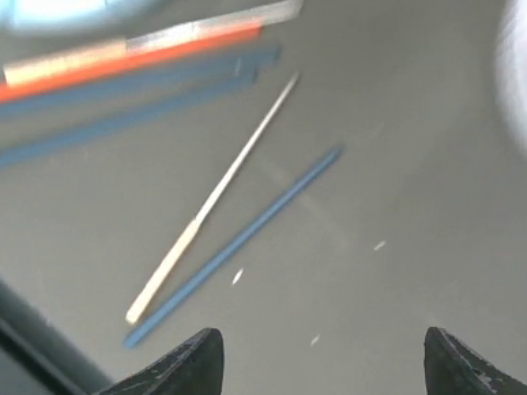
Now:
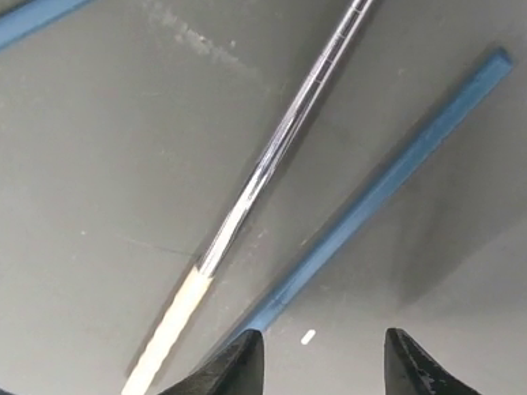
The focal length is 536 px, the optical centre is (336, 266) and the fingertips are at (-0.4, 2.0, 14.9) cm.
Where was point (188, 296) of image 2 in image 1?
[183, 239]
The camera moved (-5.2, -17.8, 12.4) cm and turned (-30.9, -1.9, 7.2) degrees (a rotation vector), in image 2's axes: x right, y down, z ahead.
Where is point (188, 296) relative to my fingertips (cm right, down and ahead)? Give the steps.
In image 1: (183, 239)
Lens distortion: small
Without the rotation = (183, 239) rotated by (30.9, 1.9, -7.2) degrees = (153, -65)
Parallax in y = -65 − 296 = -361 px
Pixels from centre = -65 − 266 = -331 px
Depth = (focal length × move down − pixels from centre × move ahead) / parallax = (536 × (-17.8) − (-331) × 12.4) / (-361) = (-9540.8 − (-4104.4)) / (-361) = -5436.4 / (-361) = 15.1 cm
Right of the camera = (x − centre x) × depth / focal length = (188 − 336) × 15.1 / 536 = -4.2 cm
Down from the camera = (y − centre y) × depth / focal length = (296 − 266) × 15.1 / 536 = 0.8 cm
Offset = (right, down, depth) − fingertips = (-4.2, 0.8, 15.1) − (-0.4, 2.0, 14.9) = (-3.8, -1.2, 0.2) cm
Between the fingers? maybe
